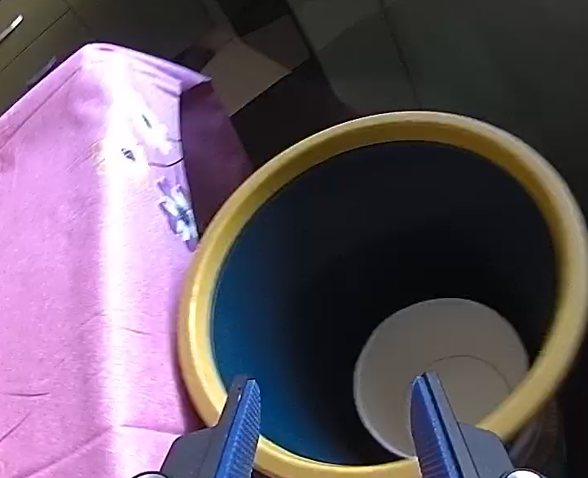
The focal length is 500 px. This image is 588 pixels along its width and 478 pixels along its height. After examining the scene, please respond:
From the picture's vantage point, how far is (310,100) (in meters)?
1.395

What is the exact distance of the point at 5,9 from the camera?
4.683ft

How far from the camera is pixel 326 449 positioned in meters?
0.285

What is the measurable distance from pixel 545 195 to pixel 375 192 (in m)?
0.131

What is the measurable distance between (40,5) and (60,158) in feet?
4.962

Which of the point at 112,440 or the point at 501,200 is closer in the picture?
the point at 112,440

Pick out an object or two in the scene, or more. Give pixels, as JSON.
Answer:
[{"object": "paper cup", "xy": [443, 369]}]

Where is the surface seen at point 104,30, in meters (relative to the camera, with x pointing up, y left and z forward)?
(0.777, 0.707, 1.659)

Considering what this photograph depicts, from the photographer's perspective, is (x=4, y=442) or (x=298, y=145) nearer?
(x=4, y=442)

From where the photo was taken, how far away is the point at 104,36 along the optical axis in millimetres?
1674

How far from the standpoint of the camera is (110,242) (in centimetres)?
29.1

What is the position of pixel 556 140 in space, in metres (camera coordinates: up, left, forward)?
(0.135, -0.342, 0.588)

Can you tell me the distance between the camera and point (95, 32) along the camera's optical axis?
1644mm

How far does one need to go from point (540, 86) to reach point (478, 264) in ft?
1.055

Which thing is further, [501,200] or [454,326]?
[454,326]

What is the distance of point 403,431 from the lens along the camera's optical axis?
34.5 centimetres

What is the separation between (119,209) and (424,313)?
0.775ft

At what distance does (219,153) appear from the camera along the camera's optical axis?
0.641m
